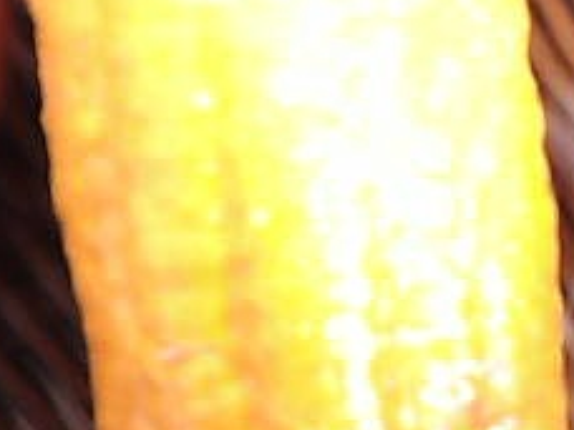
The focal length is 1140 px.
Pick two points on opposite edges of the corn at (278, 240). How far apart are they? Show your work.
Physical span ~ 3.9 cm
Edges: (71, 274), (553, 197)
Span in pixels = sqrt((553 - 71)**2 + (274 - 197)**2) = 488 px
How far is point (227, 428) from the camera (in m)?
0.084
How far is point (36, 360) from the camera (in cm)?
14.3
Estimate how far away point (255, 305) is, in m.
0.083
